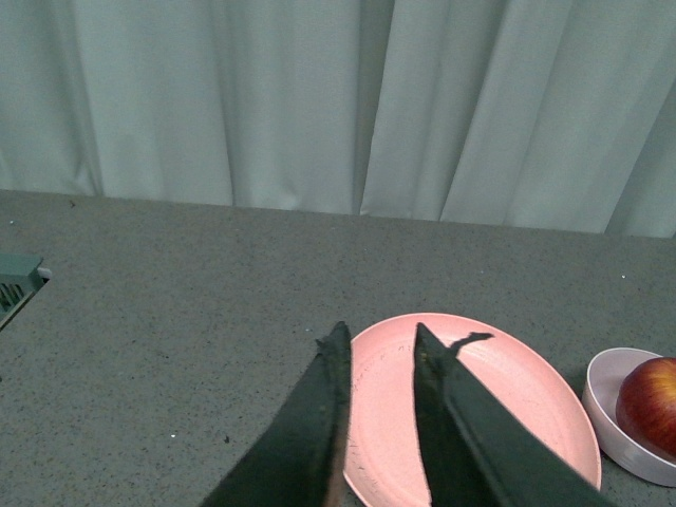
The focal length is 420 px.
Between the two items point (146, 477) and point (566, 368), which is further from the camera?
point (566, 368)

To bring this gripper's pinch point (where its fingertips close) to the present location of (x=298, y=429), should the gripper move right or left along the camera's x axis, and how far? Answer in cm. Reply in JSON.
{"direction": "left", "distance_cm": 1.6}

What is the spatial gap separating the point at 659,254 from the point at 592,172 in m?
0.170

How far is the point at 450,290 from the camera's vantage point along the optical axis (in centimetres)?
52.6

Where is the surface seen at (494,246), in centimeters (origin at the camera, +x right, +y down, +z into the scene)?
(23.0, -1.9, 61.4)

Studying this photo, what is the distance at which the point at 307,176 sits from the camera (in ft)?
2.041

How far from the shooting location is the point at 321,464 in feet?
0.200

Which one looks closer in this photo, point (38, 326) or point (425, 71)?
point (38, 326)

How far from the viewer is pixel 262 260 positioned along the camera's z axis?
0.548m

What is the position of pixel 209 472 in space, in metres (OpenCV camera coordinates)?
(-0.100, 0.167, 0.328)

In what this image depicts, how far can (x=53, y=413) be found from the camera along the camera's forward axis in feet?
1.181

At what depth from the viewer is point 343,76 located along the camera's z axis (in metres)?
0.531

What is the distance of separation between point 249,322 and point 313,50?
0.337m

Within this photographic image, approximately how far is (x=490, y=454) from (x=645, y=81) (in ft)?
2.122

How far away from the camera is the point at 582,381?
16.81 inches

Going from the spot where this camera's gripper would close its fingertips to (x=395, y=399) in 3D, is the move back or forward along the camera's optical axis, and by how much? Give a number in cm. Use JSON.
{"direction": "forward", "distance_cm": 28.2}

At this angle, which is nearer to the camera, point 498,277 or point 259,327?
point 259,327

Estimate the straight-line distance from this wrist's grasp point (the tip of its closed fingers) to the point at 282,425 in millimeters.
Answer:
40

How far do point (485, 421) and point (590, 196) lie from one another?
2.224ft

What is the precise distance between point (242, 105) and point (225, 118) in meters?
0.032

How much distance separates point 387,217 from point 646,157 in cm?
38.8

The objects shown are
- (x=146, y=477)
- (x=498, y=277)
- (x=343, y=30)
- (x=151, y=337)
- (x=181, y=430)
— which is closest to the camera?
(x=146, y=477)

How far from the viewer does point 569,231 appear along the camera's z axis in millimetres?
666

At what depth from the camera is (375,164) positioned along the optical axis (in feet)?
1.966

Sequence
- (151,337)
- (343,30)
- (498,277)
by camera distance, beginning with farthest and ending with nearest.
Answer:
(498,277) > (343,30) > (151,337)

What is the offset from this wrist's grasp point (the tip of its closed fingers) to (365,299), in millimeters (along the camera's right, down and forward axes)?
(24, 29, 400)

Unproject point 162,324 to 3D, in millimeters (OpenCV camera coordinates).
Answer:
(-187, 69, 449)
